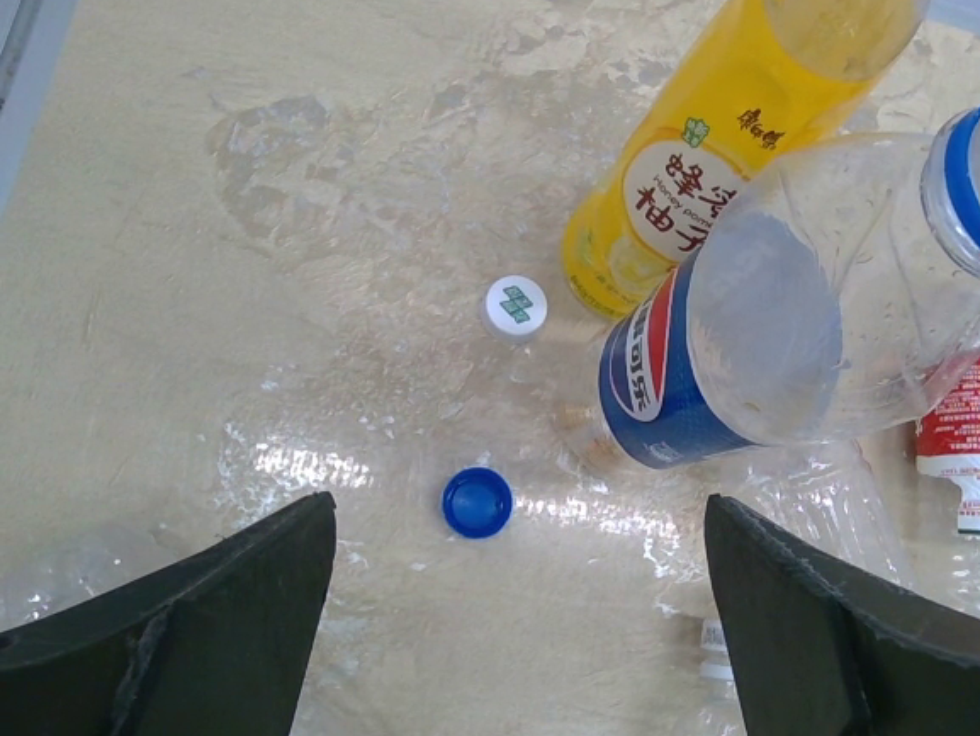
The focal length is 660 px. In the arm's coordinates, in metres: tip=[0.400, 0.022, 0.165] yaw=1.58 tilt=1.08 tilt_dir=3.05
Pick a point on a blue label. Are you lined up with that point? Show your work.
Blue label: at (658, 413)
Spot straight below the gripper: (468, 533)
Error right in the picture ≈ 0.049 m
Error up in the picture ≈ 0.033 m
Picture right, in the arm's axes = (cos(yaw), sin(yaw)) = (cos(1.58), sin(1.58)) = (-0.009, 1.000)
Picture up, in the arm's axes = (-sin(yaw), cos(yaw)) = (-1.000, -0.009)
Move = error right × picture right + error up × picture up = 0.049 × (-0.009, 1.000) + 0.033 × (-1.000, -0.009) = (-0.033, 0.049) m
Target = tip + move = (0.400, 0.022) + (-0.033, 0.049) = (0.367, 0.071) m
Length of the move = √((-0.033)² + 0.049²) = 0.059 m
Lined up (within 0.02 m)? 0.059 ≥ 0.02, so no
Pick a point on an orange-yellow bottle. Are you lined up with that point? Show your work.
Orange-yellow bottle: at (787, 60)
Spot straight below the gripper: (468, 533)
Error right in the picture ≈ 0.062 m
Error up in the picture ≈ 0.109 m
Picture right, in the arm's axes = (cos(yaw), sin(yaw)) = (cos(1.58), sin(1.58)) = (-0.009, 1.000)
Picture up, in the arm's axes = (-sin(yaw), cos(yaw)) = (-1.000, -0.009)
Move = error right × picture right + error up × picture up = 0.062 × (-0.009, 1.000) + 0.109 × (-1.000, -0.009) = (-0.110, 0.061) m
Target = tip + move = (0.400, 0.022) + (-0.110, 0.061) = (0.290, 0.083) m
Length of the move = √((-0.110)² + 0.061²) = 0.126 m
Lined up (within 0.02 m)? 0.126 ≥ 0.02, so no
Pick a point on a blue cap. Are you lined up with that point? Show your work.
Blue cap: at (478, 498)
Spot straight below the gripper: (468, 533)
Error right in the picture ≈ 0.004 m
Error up in the picture ≈ 0.015 m
Picture right, in the arm's axes = (cos(yaw), sin(yaw)) = (cos(1.58), sin(1.58)) = (-0.009, 1.000)
Picture up, in the arm's axes = (-sin(yaw), cos(yaw)) = (-1.000, -0.009)
Move = error right × picture right + error up × picture up = 0.004 × (-0.009, 1.000) + 0.015 × (-1.000, -0.009) = (-0.015, 0.004) m
Target = tip + move = (0.400, 0.022) + (-0.015, 0.004) = (0.385, 0.026) m
Length of the move = √((-0.015)² + 0.004²) = 0.016 m
Lined up (within 0.02 m)? 0.016 < 0.02, so yes
